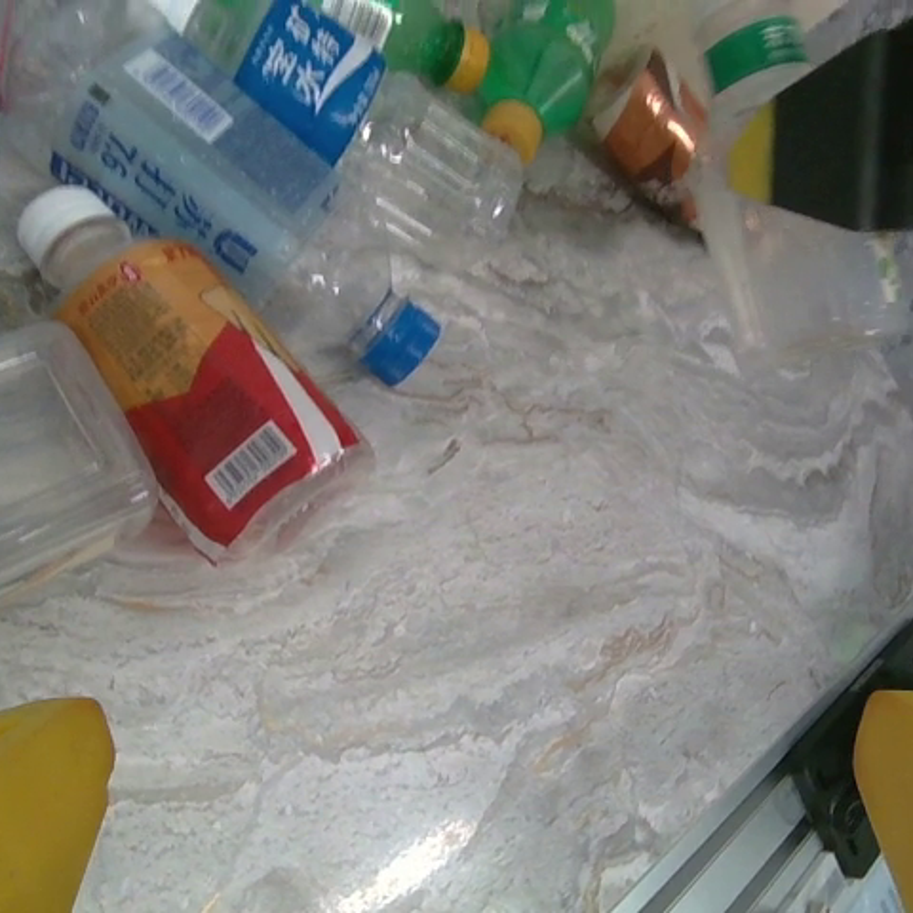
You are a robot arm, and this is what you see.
<question>Compared with the loose blue cap at x=400, y=341, which side edge of the frame is the red-labelled bottle at x=204, y=400 farther from, right or left? Return JSON.</question>
<answer>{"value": "right"}</answer>
<question>Someone told to hand over the left one of the loose blue cap at x=400, y=341 and the red-labelled bottle at x=204, y=400, as seen in this photo, gives the loose blue cap at x=400, y=341. Was that wrong? Return JSON.</question>
<answer>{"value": "yes"}</answer>
